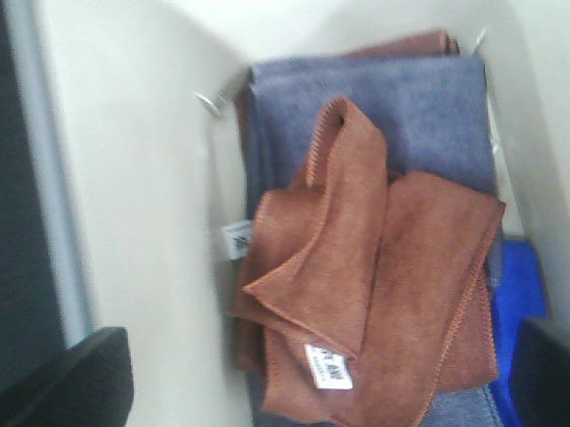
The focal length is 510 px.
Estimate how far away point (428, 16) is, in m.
0.400
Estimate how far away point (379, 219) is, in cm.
32.2
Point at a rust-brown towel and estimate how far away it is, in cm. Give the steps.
Location: (363, 270)
Edges: (255, 220), (491, 378)
Size in the image = sqrt((491 - 255)^2 + (378 - 220)^2) = 284 px
Actual size ≈ 17.5 cm
Distance from the camera = focal length * actual size / size in the image = 510 * 17.5 / 284 = 31.4 cm
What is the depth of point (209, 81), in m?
0.389
